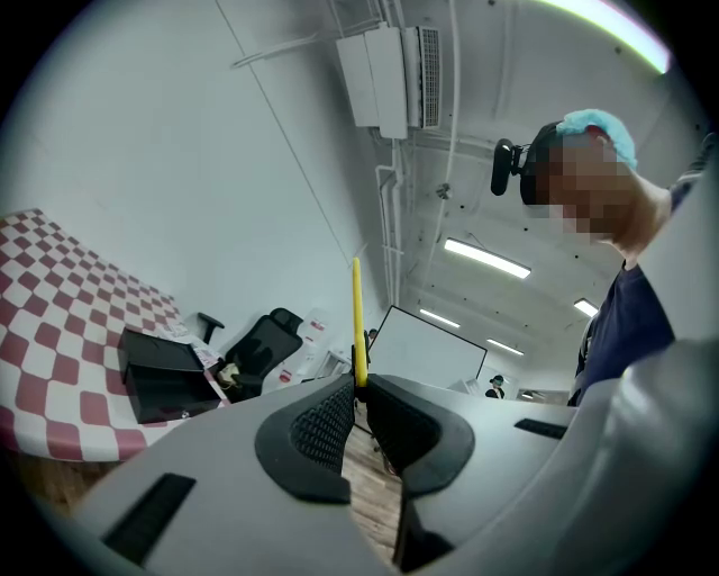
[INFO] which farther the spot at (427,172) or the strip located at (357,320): The spot at (427,172).
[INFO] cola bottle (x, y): Not in the image.
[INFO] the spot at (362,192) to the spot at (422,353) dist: 2.13 metres.
